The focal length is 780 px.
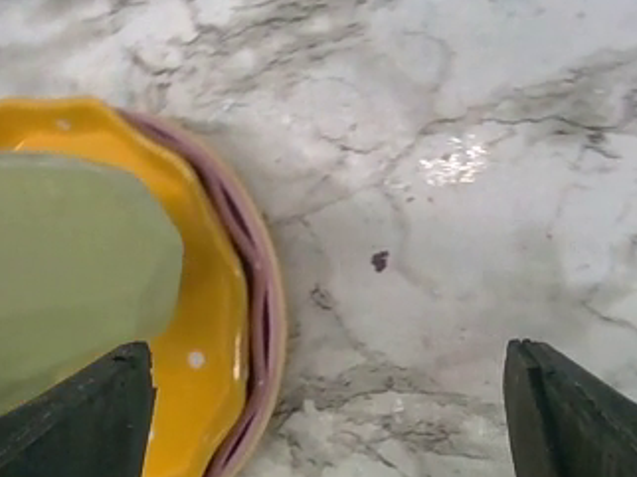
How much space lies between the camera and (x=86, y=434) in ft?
0.388

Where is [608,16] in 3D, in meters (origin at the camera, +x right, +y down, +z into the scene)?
(0.114, -0.088, 0.302)

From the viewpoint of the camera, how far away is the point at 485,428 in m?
0.325

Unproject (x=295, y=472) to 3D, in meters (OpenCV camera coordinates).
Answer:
(-0.011, 0.110, 0.364)

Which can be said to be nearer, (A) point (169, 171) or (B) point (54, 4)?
(A) point (169, 171)

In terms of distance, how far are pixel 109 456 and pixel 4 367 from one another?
0.096 metres

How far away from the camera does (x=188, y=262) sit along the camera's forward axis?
0.323m

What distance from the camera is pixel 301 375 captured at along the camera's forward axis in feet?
1.186

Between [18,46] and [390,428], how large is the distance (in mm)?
283

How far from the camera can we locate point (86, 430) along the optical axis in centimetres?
11.8

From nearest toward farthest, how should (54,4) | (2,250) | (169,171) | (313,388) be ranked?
(2,250)
(169,171)
(313,388)
(54,4)

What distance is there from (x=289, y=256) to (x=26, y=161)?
5.61 inches

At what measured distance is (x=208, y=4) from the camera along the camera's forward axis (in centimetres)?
37.8

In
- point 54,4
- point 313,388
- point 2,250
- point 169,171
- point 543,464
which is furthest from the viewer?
point 54,4

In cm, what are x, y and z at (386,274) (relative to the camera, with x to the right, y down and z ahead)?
(3.0, 1.6, 34.3)

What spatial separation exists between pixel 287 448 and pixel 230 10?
20.9cm

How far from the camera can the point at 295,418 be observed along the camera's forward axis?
363mm

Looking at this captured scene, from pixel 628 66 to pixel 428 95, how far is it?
8.2cm

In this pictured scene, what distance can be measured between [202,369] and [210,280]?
39 mm

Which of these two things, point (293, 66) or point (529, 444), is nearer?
point (529, 444)

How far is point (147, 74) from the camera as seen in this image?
1.293ft

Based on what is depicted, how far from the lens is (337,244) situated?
35.2 cm

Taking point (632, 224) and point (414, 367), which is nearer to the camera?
point (632, 224)
